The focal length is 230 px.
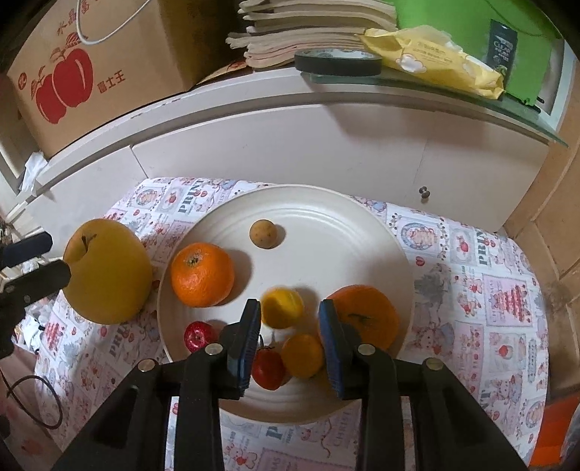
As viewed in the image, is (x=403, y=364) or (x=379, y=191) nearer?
(x=403, y=364)

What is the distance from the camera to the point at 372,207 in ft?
0.711

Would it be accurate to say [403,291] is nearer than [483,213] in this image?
Yes

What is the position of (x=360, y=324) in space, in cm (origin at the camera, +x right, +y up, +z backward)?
(3.9, -4.9, -11.8)

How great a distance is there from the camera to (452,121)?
247 mm

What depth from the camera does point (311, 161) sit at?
31.0 centimetres

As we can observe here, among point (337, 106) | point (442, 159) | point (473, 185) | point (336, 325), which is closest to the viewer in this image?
point (336, 325)

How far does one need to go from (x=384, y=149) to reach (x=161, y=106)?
0.305 metres

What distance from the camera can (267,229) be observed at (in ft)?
0.623

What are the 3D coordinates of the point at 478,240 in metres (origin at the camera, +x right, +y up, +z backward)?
(0.199, -0.002, -0.182)

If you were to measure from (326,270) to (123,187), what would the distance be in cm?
34.5

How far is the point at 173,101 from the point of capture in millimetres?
214

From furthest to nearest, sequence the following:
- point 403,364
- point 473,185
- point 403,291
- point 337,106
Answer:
1. point 473,185
2. point 337,106
3. point 403,291
4. point 403,364

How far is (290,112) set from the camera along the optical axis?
249mm

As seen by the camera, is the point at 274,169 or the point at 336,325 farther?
the point at 274,169

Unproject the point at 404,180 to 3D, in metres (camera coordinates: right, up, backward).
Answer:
(0.192, 0.094, -0.345)

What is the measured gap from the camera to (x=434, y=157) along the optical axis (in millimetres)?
304

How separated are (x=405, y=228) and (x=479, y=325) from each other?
0.118m

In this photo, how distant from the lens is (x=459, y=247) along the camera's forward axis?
0.182 m

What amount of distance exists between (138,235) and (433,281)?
31.2 centimetres

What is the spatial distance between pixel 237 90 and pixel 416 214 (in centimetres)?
23.5

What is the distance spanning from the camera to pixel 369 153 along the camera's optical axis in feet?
0.991

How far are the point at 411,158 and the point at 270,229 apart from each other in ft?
0.866
